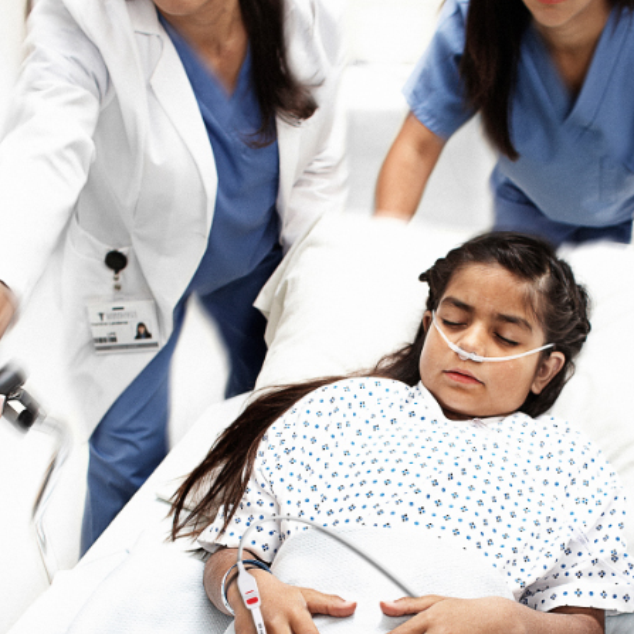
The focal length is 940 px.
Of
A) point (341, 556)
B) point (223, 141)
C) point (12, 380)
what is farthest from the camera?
point (223, 141)

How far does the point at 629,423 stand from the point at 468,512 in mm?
361

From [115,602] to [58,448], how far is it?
0.97ft

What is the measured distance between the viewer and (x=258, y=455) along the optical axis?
1.15 m

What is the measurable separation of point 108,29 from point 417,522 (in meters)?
0.76

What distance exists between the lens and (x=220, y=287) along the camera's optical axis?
1.53 metres

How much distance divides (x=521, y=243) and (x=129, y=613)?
2.15ft

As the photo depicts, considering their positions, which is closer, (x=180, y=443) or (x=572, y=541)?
(x=572, y=541)

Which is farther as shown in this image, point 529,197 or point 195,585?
point 529,197

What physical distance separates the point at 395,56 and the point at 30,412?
739mm

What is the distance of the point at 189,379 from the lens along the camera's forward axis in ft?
5.12

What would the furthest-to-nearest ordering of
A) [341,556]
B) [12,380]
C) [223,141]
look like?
1. [223,141]
2. [12,380]
3. [341,556]

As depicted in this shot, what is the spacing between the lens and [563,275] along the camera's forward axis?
3.95 feet

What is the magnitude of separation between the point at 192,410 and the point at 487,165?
2.05 feet

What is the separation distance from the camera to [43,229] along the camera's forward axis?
3.99 feet

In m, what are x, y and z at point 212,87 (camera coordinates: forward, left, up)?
(1.37, 0.15, 0.32)

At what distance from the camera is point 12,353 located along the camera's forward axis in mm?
1233

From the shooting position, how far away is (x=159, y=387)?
1537 mm

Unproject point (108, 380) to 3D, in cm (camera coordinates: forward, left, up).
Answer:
(148, 32, -10)

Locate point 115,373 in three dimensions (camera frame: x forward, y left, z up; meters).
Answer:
(1.48, 0.31, -0.09)

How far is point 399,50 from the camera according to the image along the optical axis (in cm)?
144

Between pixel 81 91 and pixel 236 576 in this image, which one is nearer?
pixel 236 576

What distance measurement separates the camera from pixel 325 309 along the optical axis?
4.68ft
